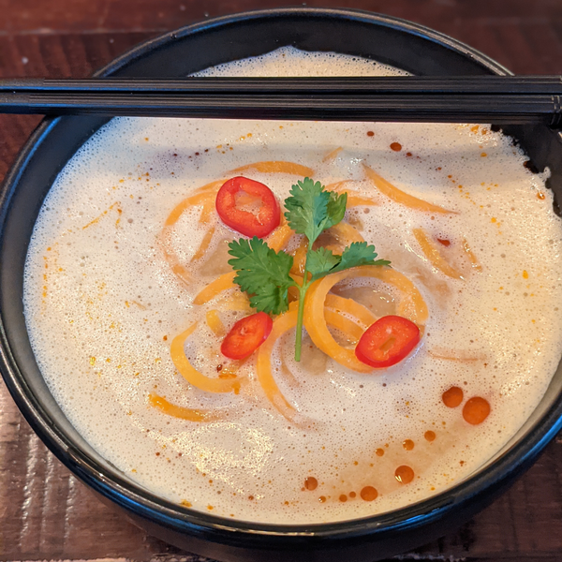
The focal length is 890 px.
Is the cilantro leaf @ 342,261 more than 200 millimetres from where the picture was taken? Answer yes or no. yes
What is the distance between the camera and the cilantro sprig, in mm? A rough figure will do. Write numbers in words. two hundred ninety-five millimetres
Checking: how far is the cilantro stem @ 302,307 from the cilantro sprig @ 277,266, in mm? A rough figure will do. Write numbers in words. sixteen millimetres
depth of the cilantro stem
[mm] A rough figure will do. Write numbers in words. two hundred ninety-one millimetres
Give the depth of the red chili slice @ 387,341 relative to the camera. [mm] A rough figure will do. Write numbers in words. two hundred ninety millimetres
